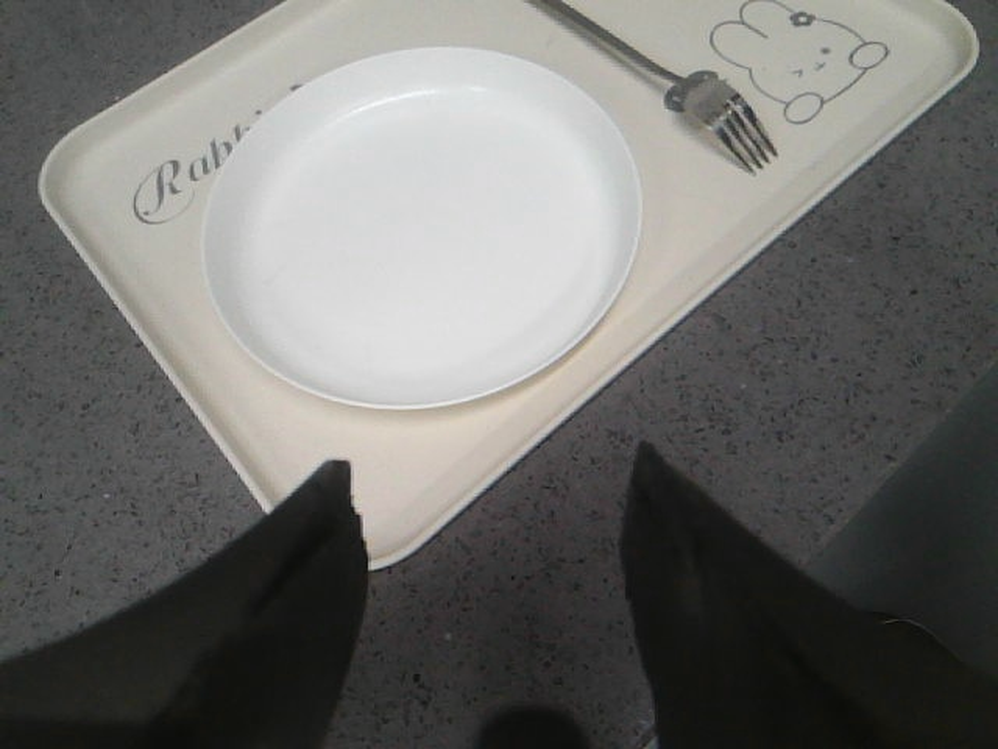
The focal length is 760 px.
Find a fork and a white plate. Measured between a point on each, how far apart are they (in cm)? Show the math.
Fork: at (697, 94), depth ≈ 34.9 cm
White plate: at (424, 222), depth ≈ 33.9 cm
Gap in the image plane ≈ 13.7 cm
Depth gap = 34.9 - 33.9 = 1.0 cm
Straight-line distance = √(gap in the image plane² + depth gap²) = √(13.7² + 1.0²) = 13.7 cm
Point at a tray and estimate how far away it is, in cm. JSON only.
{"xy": [127, 180], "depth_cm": 36.9}
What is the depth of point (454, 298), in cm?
32.0
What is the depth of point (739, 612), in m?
0.081
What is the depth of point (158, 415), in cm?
31.0
